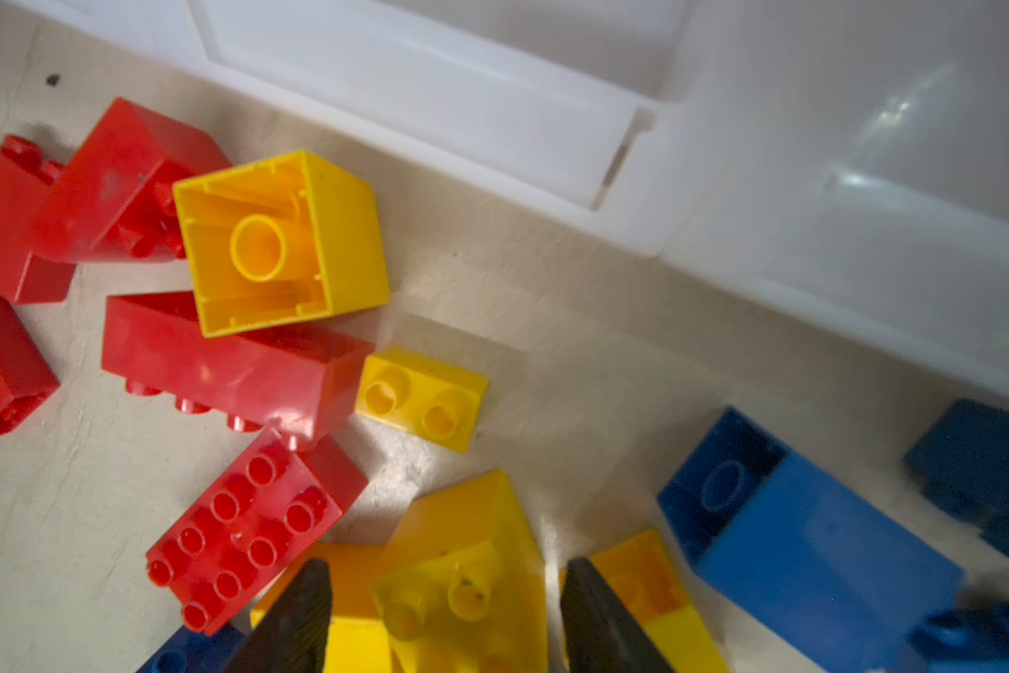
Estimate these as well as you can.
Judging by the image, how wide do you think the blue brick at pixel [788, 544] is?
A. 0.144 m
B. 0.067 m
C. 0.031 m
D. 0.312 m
C.
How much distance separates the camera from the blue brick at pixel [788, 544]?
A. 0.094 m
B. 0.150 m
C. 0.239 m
A.
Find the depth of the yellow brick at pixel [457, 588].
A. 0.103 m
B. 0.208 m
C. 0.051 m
A.
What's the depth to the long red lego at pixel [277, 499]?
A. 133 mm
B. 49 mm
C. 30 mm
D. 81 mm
A.
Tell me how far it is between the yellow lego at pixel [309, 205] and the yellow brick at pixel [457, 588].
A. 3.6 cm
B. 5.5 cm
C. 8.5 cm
C.
